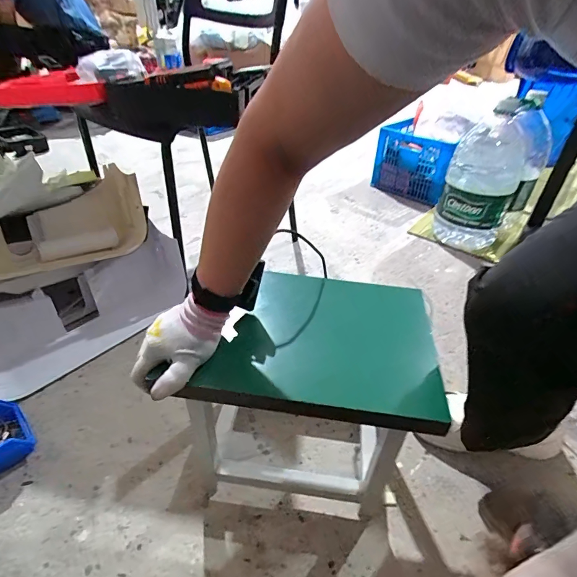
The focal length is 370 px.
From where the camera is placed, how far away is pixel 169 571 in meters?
0.528

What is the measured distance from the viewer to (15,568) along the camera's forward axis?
0.521 meters

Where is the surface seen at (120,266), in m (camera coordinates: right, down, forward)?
(-0.410, -0.054, 0.913)

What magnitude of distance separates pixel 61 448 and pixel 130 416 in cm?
12.1

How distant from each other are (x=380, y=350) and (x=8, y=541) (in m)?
0.607

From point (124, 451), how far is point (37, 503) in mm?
137

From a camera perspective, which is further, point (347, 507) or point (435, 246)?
point (435, 246)

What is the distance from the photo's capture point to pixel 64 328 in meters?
0.868

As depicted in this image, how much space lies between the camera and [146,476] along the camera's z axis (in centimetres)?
63.3

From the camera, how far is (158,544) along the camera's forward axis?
0.556 meters

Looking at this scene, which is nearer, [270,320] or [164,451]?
[270,320]

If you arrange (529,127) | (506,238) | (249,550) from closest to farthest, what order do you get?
(249,550) < (529,127) < (506,238)

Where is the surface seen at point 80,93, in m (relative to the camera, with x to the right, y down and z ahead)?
(-0.396, -0.370, 0.713)

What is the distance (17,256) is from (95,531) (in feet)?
2.011

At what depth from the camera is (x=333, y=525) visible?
587 millimetres

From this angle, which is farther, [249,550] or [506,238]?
[506,238]

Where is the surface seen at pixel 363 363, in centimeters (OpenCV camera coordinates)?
(10.4, 10.4, 52.3)

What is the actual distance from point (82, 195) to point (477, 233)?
4.113ft

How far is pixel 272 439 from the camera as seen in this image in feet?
2.260

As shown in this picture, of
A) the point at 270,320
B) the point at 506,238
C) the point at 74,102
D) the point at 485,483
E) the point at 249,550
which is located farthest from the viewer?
the point at 506,238

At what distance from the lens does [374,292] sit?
579 mm

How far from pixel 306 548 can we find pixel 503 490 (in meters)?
0.358

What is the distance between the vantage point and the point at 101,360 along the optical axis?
0.833 metres
